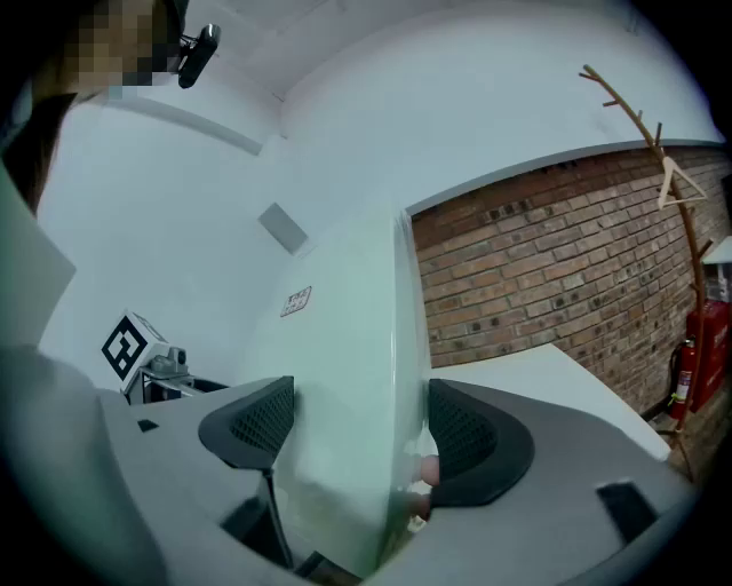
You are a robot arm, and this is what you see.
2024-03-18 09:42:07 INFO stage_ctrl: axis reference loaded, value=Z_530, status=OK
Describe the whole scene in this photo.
A gripper with dark, textured pads is around a tall, pale, glossy object in an indoor space with white walls. To the right are a brick wall, a branching wooden coat rack with a hanger, and a red fire extinguisher. On the left are a cube with a black-and-white marker pattern and part of a person whose face is pixelated.

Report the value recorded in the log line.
Z_530

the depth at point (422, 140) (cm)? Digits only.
52.7

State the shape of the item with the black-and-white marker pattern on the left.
It is shaped like a cube.

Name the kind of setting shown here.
An indoor room

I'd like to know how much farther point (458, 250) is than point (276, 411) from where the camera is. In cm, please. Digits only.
56.9

